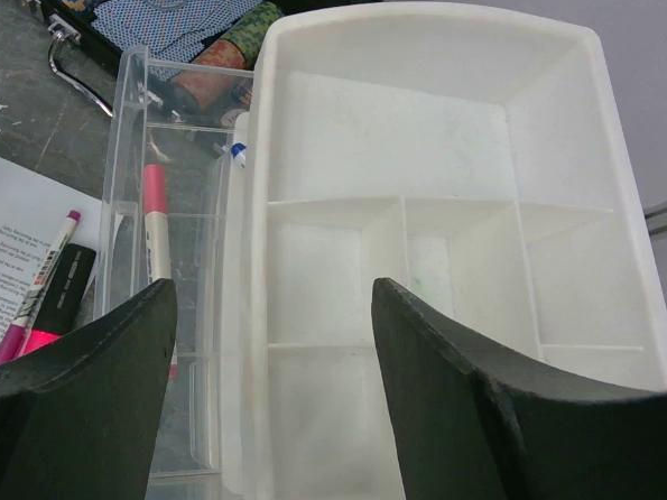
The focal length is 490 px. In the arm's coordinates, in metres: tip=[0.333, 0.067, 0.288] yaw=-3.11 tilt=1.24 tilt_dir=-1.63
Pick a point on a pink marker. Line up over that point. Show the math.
Pink marker: at (12, 340)
Going straight down, the gripper lands at: (239, 318)
Offset right in the picture ≈ -0.135 m
Offset up in the picture ≈ 0.011 m, after correcting for the viewing angle (in raw pixels, the point is below the landing spot)
Picture right, in the arm's axes = (cos(yaw), sin(yaw)) = (cos(-3.11), sin(-3.11)) = (-1.000, -0.032)
Picture up, in the arm's axes = (-sin(yaw), cos(yaw)) = (0.032, -1.000)
Move = offset right × picture right + offset up × picture up = -0.135 × (-1.000, -0.032) + 0.011 × (0.032, -1.000) = (0.135, -0.007) m
Goal = tip + move = (0.333, 0.067) + (0.135, -0.007) = (0.468, 0.060) m
Distance to move = √(0.135² + (-0.007)²) = 0.135 m
Already lined up (within 0.02 m)? 0.135 ≥ 0.02, so no
